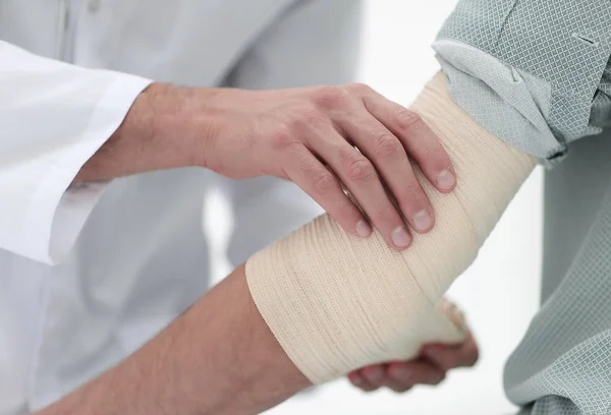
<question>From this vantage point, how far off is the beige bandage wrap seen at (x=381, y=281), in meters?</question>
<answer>Around 0.745 m.</answer>
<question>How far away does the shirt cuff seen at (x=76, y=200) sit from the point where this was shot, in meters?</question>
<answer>Around 0.850 m.</answer>
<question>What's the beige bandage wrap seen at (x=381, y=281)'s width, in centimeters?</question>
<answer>Around 11.1 cm.</answer>
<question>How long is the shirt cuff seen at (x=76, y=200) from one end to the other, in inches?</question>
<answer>Around 5.5 in.</answer>
